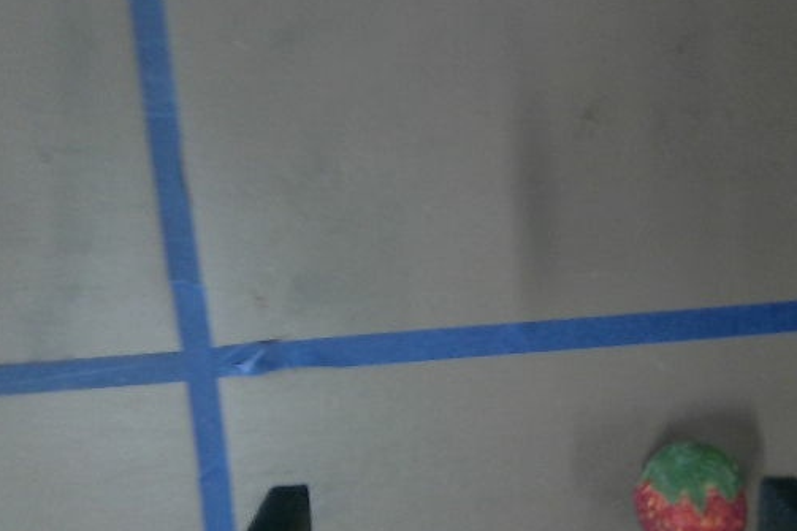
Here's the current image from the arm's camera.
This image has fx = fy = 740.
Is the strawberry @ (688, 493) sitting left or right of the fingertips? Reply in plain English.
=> Right, judging by the image.
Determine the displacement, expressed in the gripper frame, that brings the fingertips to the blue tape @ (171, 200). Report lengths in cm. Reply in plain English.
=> Travel 10.2 cm left, 6.1 cm up and 6.3 cm forward.
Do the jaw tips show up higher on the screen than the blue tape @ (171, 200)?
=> No.
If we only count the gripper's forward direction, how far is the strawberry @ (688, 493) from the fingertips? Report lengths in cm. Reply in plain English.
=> 4.3 cm along the approach axis.
